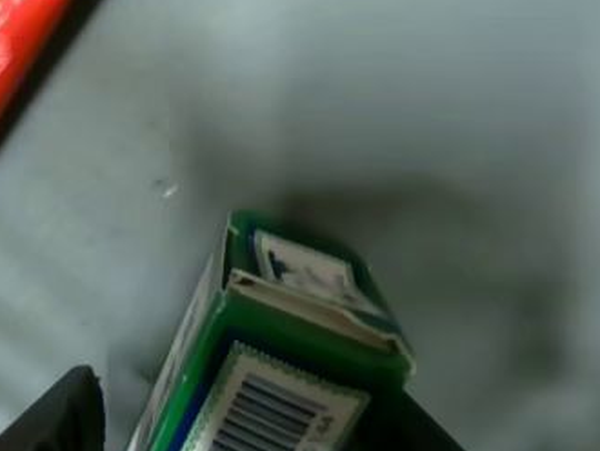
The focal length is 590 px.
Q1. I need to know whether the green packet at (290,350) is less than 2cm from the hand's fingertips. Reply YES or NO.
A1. NO

